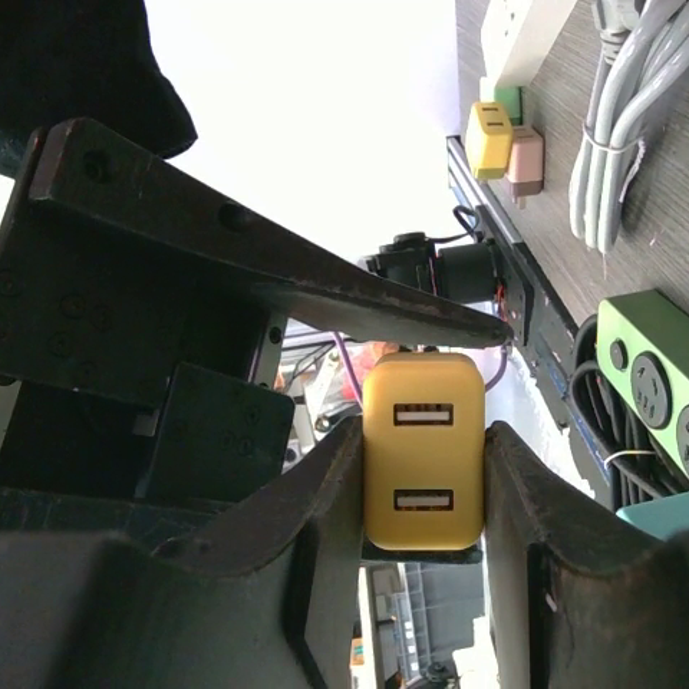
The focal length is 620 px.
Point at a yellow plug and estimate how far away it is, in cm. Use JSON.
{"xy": [487, 135], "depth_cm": 45.8}
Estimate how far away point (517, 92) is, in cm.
50.5
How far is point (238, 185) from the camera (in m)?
0.867
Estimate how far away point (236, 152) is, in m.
0.838
